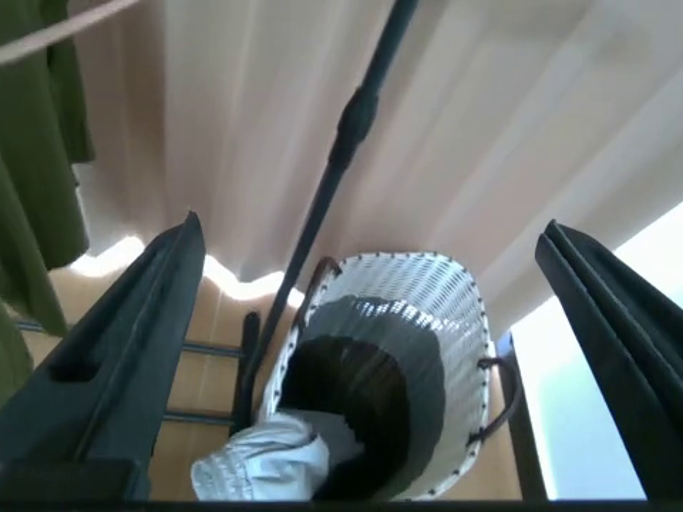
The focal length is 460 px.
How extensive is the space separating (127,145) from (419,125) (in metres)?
0.50

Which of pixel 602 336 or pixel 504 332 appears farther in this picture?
pixel 504 332

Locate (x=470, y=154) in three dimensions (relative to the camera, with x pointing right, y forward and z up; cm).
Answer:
(24.2, 86.6, 19.1)

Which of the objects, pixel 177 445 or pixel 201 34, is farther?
pixel 177 445

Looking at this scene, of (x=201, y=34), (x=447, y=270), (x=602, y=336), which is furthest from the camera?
(x=447, y=270)

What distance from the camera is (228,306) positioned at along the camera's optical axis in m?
1.12

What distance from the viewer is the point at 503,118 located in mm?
803

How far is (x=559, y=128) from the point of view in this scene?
2.689ft

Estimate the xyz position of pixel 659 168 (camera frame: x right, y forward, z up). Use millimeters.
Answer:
(568, 817, 156)

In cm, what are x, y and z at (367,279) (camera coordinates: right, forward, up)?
(5.0, 87.2, -4.4)

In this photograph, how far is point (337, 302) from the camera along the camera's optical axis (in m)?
0.92

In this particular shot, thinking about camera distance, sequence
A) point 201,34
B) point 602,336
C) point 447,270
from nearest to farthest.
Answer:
point 602,336, point 201,34, point 447,270

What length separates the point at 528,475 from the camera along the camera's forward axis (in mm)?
1140

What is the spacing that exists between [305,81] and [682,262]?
74.1 centimetres

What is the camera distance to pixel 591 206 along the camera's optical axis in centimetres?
91.7

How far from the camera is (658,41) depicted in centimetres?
68.9

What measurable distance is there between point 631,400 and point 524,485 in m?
1.23

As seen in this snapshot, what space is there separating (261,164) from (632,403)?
0.79 meters

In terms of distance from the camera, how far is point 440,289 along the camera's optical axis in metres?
0.88

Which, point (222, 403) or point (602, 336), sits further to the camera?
point (222, 403)

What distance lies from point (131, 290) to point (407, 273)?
2.509 feet

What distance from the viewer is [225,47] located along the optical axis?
648 millimetres

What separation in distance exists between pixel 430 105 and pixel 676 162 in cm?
44.6
